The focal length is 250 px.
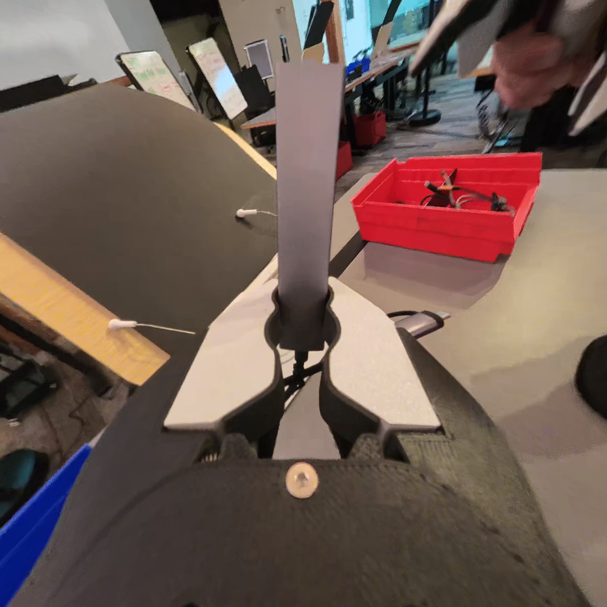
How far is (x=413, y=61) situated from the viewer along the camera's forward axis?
150 mm

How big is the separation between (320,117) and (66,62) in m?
4.805

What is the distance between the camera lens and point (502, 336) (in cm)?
36.0

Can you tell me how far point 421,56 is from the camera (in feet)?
0.485

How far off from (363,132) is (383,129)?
25.4 cm

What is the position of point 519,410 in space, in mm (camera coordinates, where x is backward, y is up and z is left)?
(-296, -124, -251)

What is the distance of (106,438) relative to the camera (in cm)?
5.9

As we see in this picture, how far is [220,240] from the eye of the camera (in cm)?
31.5

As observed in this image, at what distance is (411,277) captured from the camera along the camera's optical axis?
0.485m

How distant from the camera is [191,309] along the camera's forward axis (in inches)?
10.78

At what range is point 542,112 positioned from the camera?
4.185 feet

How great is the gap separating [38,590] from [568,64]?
0.342 meters

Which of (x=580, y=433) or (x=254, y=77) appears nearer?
(x=580, y=433)

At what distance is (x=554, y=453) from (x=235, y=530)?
0.368 m

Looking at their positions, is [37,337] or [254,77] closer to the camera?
[37,337]

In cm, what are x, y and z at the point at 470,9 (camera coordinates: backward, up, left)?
(-14.0, 16.2, -9.2)

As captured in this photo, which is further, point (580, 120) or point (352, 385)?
point (580, 120)

